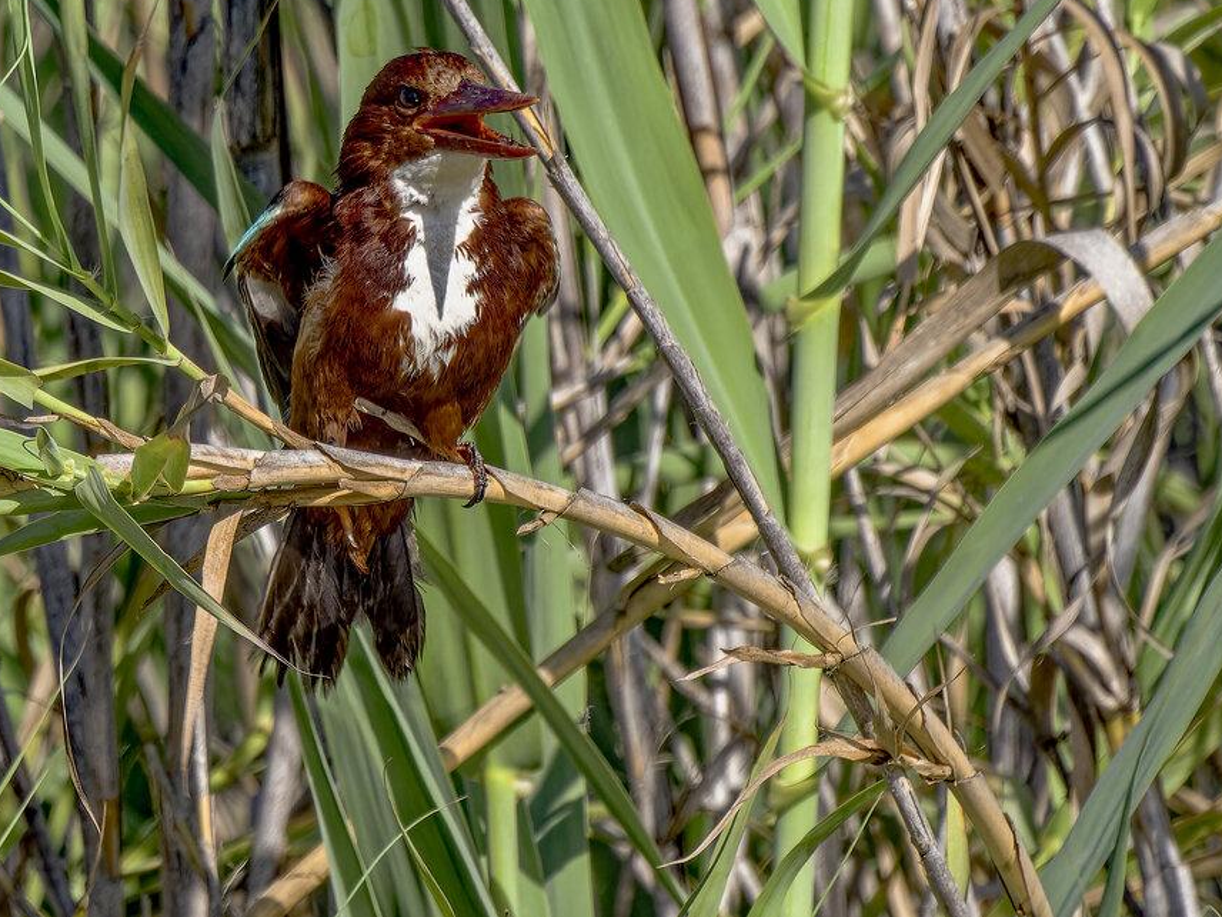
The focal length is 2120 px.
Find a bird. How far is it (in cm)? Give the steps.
Pixel: (390, 334)
Endpoints: (321, 684), (441, 53)
Size in pixels = √((441 - 321)² + (684 - 53)²) = 642 px
Real size ≈ 23.5 cm
Distance from the camera = focal length × real size / size in pixels = 2120 × 23.5 / 642 = 77.6 cm
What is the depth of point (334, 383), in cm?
77.6
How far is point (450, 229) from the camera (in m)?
0.791
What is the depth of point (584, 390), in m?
0.889
